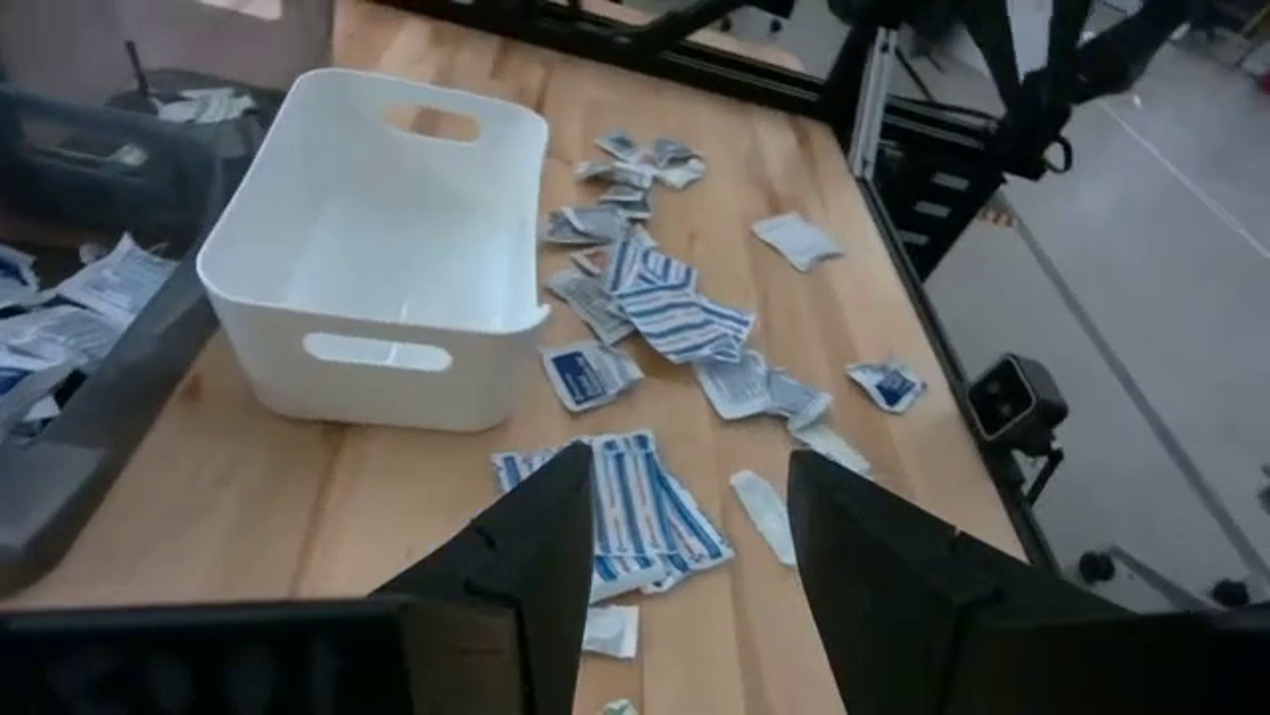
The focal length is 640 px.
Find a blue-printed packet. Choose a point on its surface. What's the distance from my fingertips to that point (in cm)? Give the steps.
Where the fingertips would meet: at (700, 475), depth: about 11.0 cm
Blue-printed packet: at (893, 386), depth: about 43.2 cm
Forward = object depth - fingertip depth = 43.2 - 11.0 = 32.2 cm
Right of the fingertips: about 16.1 cm
Down from the fingertips: about -0.3 cm
Straight-line distance = sqrt(forward^2 + right^2 + down^2) = sqrt(32.2^2 + 16.1^2 + (-0.3)^2) = 36.0 cm
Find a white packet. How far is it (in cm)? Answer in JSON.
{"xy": [610, 634], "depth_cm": 27.0}
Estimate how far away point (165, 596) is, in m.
0.24
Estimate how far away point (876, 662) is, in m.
0.08
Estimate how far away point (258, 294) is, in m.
0.31
